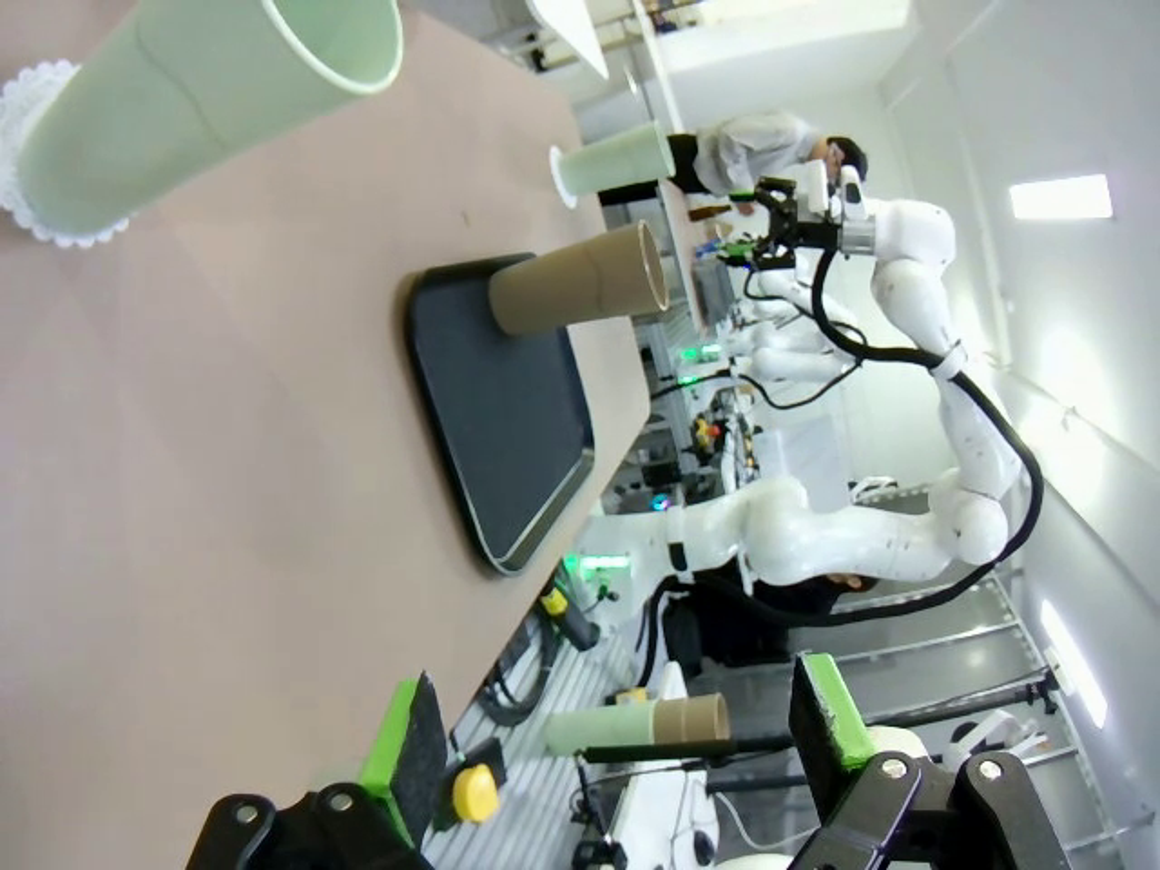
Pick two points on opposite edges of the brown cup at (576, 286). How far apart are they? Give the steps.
Physical size: about 7.2 cm
Opposite edges: (564, 247), (587, 322)
Size in the image = sqrt((587 - 564)^2 + (322 - 247)^2) = 78 px
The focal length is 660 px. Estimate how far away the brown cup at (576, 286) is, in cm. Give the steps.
Distance from the camera = focal length * physical size / size in the image = 660 * 7.2 / 78 = 60.9 cm
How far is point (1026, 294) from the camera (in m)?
2.845
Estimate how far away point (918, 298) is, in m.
0.843
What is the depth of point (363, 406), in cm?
41.6
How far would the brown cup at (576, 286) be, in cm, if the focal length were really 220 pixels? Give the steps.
Distance from the camera = focal length * physical size / size in the image = 220 * 7.2 / 78 = 20.3 cm
